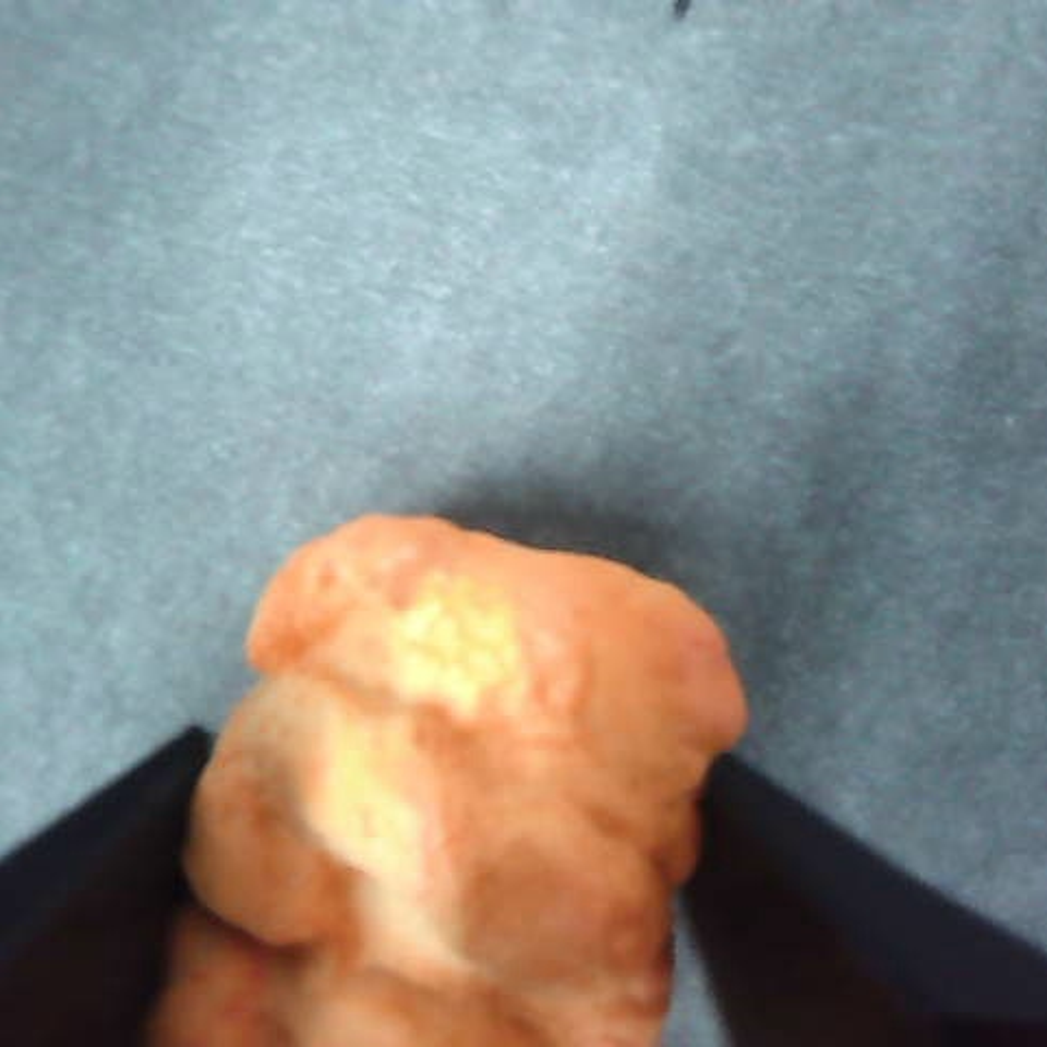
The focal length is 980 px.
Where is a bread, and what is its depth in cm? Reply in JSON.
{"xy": [443, 845], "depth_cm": 9.3}
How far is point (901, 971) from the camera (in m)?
0.072
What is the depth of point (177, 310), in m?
0.149
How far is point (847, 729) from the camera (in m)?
0.131
